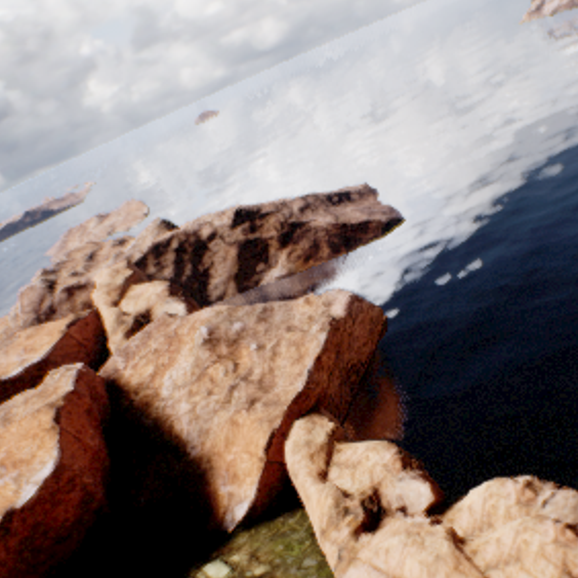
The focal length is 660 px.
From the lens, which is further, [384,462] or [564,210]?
[564,210]

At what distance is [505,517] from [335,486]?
10122 mm

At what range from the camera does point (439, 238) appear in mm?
78577

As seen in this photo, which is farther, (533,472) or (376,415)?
(376,415)

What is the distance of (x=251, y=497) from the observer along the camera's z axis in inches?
1699

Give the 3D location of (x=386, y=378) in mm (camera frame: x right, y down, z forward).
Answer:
(8542, 8012, 55567)

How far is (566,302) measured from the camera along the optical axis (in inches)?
2147

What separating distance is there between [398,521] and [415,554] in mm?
3598

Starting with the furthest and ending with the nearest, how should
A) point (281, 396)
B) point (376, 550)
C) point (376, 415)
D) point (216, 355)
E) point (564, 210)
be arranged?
1. point (564, 210)
2. point (216, 355)
3. point (376, 415)
4. point (281, 396)
5. point (376, 550)

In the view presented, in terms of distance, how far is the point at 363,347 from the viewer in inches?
2153

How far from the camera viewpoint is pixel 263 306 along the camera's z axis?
60238 mm

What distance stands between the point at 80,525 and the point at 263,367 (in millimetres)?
18318

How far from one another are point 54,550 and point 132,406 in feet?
66.8

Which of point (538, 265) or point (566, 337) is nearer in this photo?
point (566, 337)

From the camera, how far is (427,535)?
33.1 m

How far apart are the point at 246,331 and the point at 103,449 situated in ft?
50.9

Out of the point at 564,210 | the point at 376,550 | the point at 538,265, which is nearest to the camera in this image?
the point at 376,550

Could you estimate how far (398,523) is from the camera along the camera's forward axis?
116 ft

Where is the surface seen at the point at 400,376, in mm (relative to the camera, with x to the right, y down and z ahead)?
(9681, 7752, 54935)

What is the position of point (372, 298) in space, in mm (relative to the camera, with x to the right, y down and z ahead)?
(9270, 1481, 71397)

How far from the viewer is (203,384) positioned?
57164 mm

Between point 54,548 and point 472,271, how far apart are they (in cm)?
4627

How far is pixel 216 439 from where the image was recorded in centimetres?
4862
